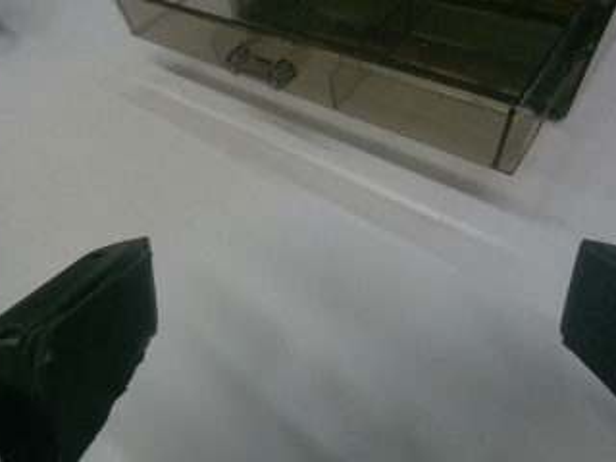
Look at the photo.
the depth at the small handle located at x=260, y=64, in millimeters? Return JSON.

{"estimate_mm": 185}

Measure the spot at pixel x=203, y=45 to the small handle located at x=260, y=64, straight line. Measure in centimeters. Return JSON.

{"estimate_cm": 4.6}

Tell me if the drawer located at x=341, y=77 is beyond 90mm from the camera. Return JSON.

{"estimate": true}

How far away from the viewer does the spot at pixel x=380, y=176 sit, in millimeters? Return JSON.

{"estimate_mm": 193}

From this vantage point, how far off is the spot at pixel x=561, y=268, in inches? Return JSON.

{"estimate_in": 6.1}

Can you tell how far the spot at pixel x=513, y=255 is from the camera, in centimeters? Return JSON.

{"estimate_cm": 16.0}

